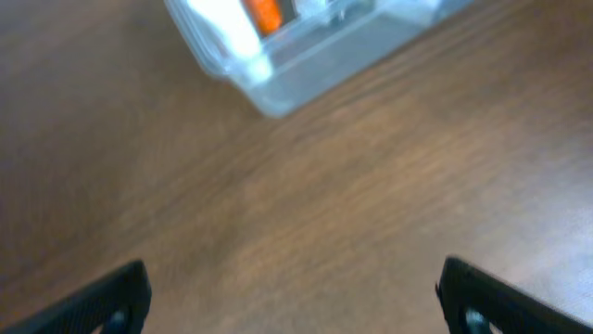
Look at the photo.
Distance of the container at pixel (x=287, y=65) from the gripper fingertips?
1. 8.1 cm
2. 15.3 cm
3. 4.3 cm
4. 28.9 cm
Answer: 2. 15.3 cm
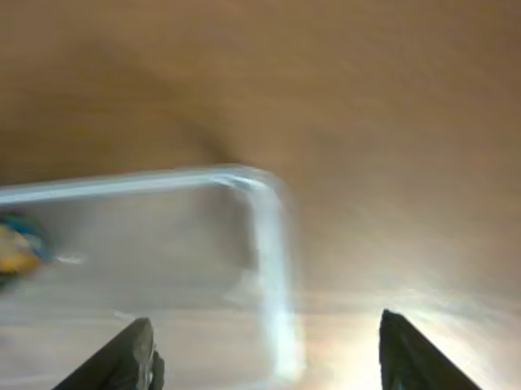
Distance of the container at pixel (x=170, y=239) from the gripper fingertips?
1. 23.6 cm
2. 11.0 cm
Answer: 1. 23.6 cm
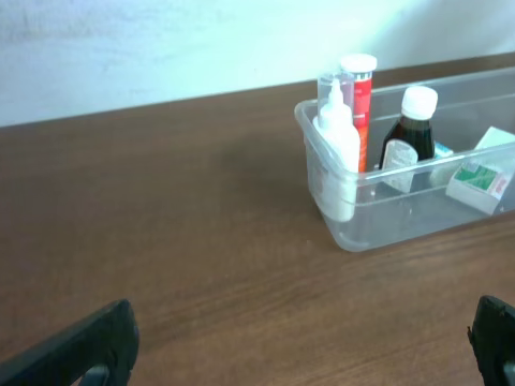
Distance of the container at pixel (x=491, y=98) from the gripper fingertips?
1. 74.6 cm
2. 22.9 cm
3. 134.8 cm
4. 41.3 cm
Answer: 4. 41.3 cm
